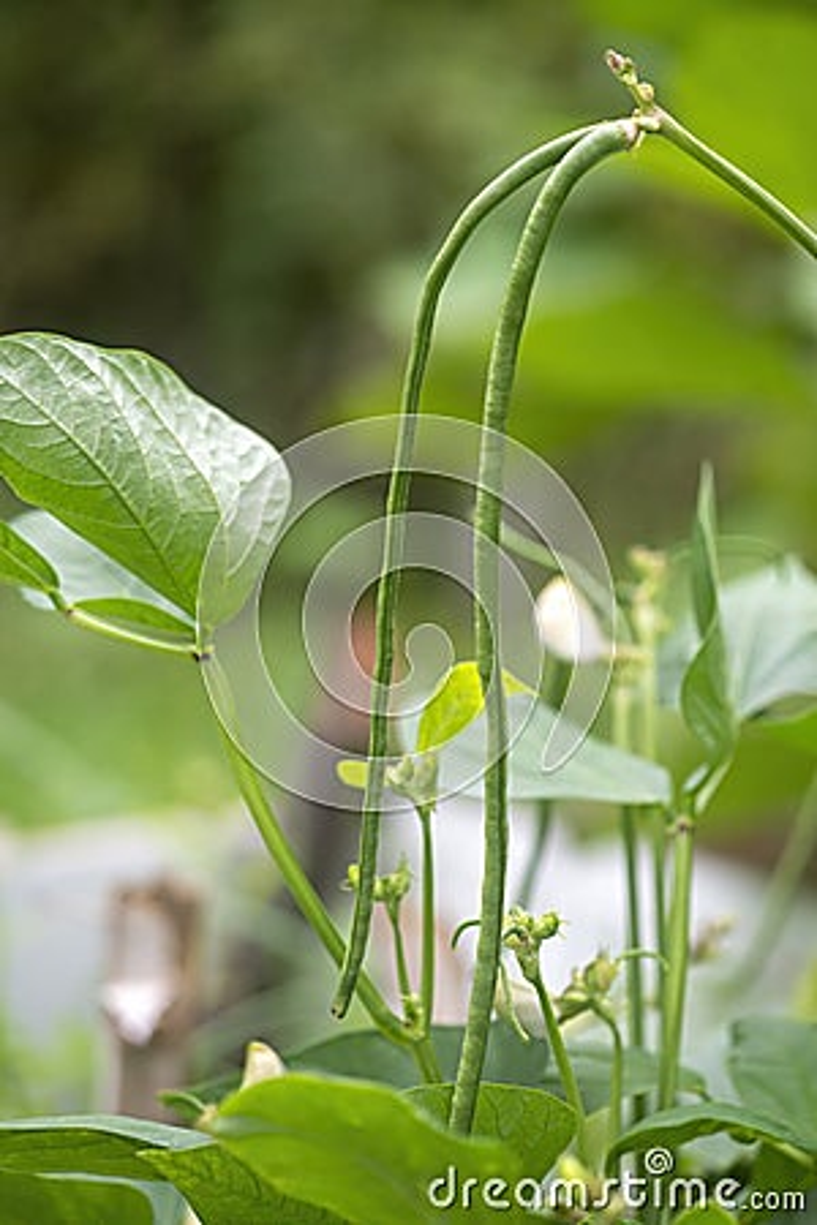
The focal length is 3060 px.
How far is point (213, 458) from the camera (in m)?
0.847
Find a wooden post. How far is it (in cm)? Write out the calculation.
Pixel: (151, 992)
Endpoints: (140, 1117), (164, 877)
Span in pixels = √((164 − 140)² + (1117 − 877)²) = 241 px
Real span ≈ 11.5 cm
Depth = focal length × real span / span in pixels = 3060 × 11.5 / 241 = 146.0 cm
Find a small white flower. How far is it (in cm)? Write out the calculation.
Pixel: (570, 624)
Endpoints: (546, 586), (595, 660)
Span in pixels = √((595 − 546)² + (660 − 586)²) = 89 px
Real span ≈ 2.7 cm
Depth = focal length × real span / span in pixels = 3060 × 2.7 / 89 = 92.8 cm
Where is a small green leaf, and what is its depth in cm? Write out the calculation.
Pixel: (712, 641)
Endpoints: (703, 469), (712, 766)
Span in pixels = √((712 − 703)² + (766 − 469)²) = 297 px
Real span ≈ 8.8 cm
Depth = focal length × real span / span in pixels = 3060 × 8.8 / 297 = 90.7 cm
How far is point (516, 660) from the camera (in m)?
0.871
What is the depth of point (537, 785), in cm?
93.3
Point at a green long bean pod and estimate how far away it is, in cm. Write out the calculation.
Pixel: (486, 586)
Endpoints: (453, 1125), (592, 129)
Span in pixels = √((592 − 453)² + (1125 − 129)²) = 1006 px
Real span ≈ 24.4 cm
Depth = focal length × real span / span in pixels = 3060 × 24.4 / 1006 = 74.2 cm
